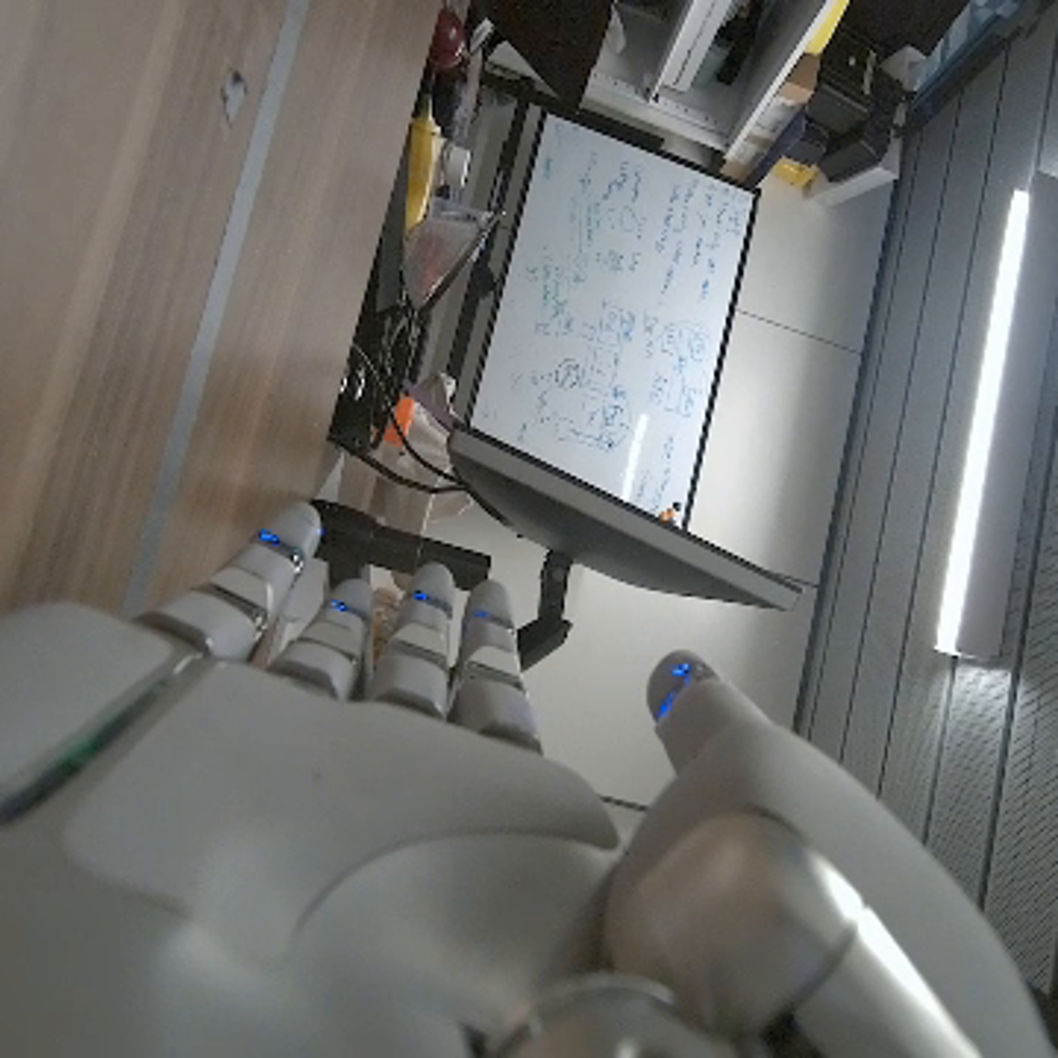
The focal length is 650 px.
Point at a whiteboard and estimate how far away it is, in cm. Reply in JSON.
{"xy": [598, 371], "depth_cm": 214.6}
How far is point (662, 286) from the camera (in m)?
2.196
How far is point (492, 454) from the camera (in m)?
0.607
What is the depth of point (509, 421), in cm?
209.0
